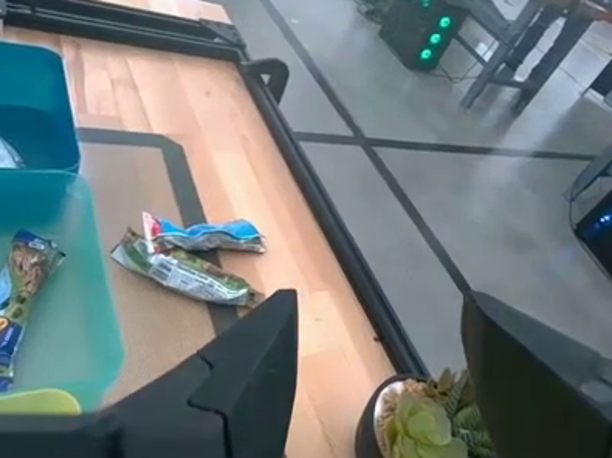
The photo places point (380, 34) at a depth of 155.0 in.
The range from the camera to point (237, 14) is 124.4 in.
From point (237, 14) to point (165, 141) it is 113.1 in.
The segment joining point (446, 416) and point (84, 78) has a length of 21.9 in.
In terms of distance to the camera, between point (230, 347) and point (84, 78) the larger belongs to point (84, 78).
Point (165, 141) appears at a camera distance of 23.3 in.
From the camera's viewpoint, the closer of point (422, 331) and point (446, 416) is point (446, 416).
